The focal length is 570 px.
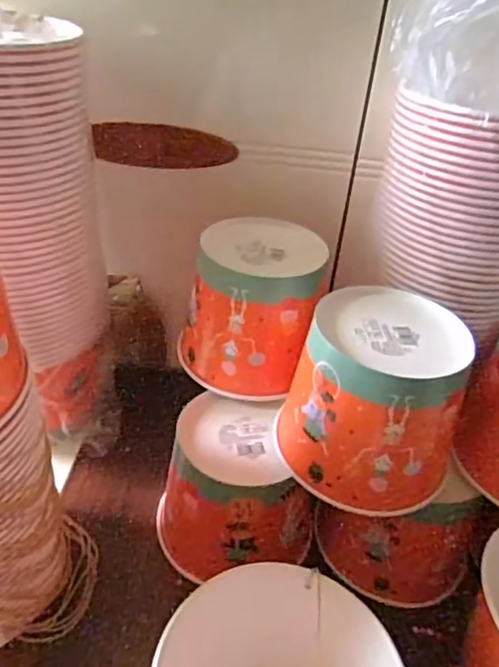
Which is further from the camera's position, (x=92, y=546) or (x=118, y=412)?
(x=118, y=412)

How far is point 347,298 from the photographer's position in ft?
1.652

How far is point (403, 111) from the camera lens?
492 mm

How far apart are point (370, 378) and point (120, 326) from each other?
1.260ft

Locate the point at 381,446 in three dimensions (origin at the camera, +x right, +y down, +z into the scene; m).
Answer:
(0.103, 0.088, 0.449)

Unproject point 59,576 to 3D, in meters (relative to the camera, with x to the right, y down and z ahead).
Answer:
(-0.178, 0.227, 0.542)

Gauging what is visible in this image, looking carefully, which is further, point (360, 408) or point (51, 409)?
point (51, 409)

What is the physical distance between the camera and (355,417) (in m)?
0.447

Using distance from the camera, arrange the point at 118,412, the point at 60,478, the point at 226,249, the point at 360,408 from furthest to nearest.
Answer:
the point at 118,412
the point at 60,478
the point at 226,249
the point at 360,408

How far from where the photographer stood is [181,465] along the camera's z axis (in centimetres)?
53.8

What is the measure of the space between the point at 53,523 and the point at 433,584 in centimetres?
35.4

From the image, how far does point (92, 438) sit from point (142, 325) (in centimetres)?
15.3

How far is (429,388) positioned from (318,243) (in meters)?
0.215

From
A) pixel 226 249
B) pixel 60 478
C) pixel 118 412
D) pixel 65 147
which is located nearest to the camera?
pixel 65 147

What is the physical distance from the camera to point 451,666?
531 mm

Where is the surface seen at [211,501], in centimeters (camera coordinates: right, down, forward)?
(-3.4, 14.9, 51.3)

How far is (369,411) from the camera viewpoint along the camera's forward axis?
440 mm

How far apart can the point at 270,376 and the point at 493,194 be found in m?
0.266

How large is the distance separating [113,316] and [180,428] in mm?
222

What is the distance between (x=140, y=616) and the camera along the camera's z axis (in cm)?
54.0

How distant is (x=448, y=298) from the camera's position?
1.736ft

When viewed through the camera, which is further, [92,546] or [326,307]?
[92,546]

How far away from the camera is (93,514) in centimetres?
61.9
